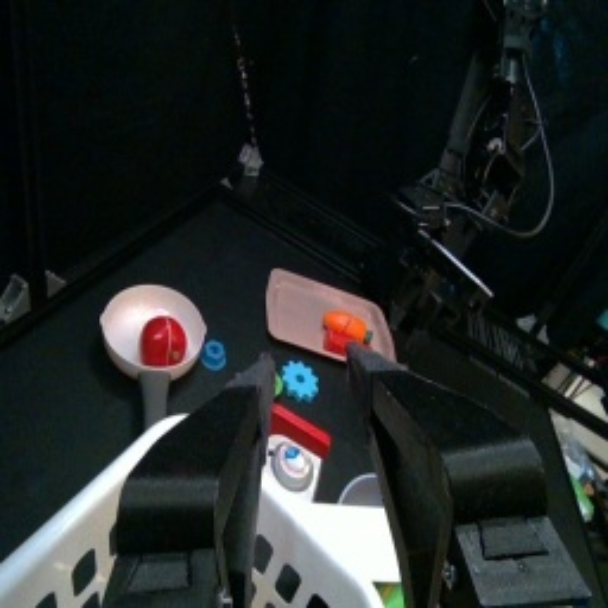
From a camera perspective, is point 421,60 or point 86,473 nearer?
point 86,473

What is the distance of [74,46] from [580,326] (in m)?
1.047

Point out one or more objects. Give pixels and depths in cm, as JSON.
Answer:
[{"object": "blue gear", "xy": [300, 378], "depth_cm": 52.6}, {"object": "white basket", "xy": [89, 518], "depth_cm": 21.1}]

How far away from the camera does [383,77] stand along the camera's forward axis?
2.669 ft

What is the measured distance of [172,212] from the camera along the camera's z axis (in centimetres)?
65.0

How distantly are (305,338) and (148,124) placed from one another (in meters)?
0.332

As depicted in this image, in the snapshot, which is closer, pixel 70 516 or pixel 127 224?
pixel 70 516

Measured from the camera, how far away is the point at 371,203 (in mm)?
924

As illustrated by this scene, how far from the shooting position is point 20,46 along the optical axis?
0.312 metres

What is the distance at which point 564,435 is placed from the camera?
857mm

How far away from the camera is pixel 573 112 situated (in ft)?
2.501

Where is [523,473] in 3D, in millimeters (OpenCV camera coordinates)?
(42, 24, 72)

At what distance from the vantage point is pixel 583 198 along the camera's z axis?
2.649 ft

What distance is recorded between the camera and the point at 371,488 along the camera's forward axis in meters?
0.388

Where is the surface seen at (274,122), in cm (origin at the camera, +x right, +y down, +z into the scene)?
(-7.6, -34.0, 91.1)

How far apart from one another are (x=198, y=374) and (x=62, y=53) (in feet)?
0.974

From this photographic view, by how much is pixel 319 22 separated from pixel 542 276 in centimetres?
68.6

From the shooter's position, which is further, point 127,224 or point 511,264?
point 511,264
